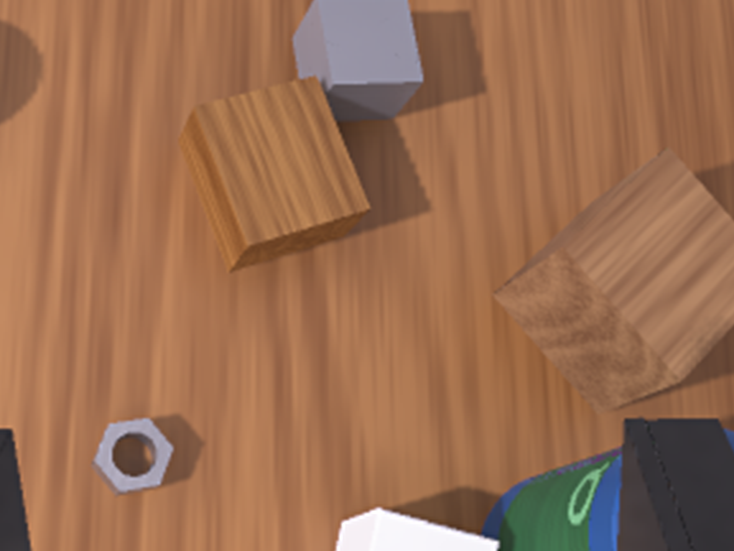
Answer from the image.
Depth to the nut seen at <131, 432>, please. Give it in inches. 14.5 inches.
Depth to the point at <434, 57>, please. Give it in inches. 17.6 inches.
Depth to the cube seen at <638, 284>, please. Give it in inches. 15.2 inches.
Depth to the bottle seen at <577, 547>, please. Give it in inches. 13.3 inches.
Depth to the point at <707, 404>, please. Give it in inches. 17.4 inches.
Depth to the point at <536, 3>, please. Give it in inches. 18.4 inches.
